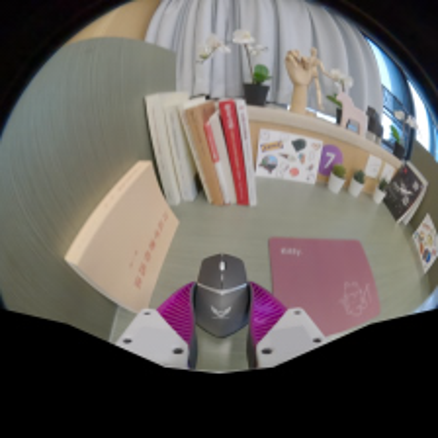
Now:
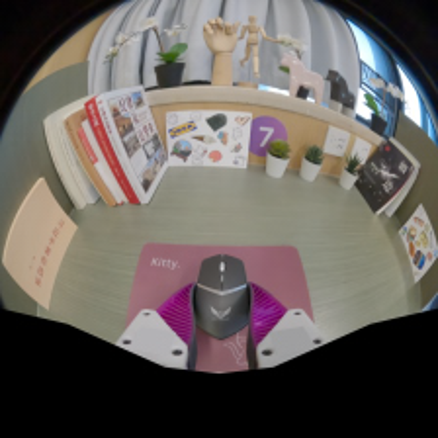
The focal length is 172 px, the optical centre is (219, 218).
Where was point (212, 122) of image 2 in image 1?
[295, 144]
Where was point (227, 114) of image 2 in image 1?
[307, 140]
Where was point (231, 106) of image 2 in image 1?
[310, 134]
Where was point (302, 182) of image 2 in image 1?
[350, 197]
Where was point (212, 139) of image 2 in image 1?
[293, 158]
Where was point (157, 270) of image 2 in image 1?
[286, 257]
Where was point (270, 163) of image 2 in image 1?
[332, 181]
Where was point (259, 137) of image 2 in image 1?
[325, 160]
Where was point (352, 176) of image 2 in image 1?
[382, 193]
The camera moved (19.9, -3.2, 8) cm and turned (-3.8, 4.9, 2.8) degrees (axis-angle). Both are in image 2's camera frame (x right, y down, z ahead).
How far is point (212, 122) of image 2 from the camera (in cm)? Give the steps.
Match in image 1: (295, 144)
Lens distortion: too large to triangulate
Depth ~ 37.2 cm
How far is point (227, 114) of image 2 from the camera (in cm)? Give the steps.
Match in image 1: (307, 140)
Lens distortion: too large to triangulate
Depth ~ 35.9 cm
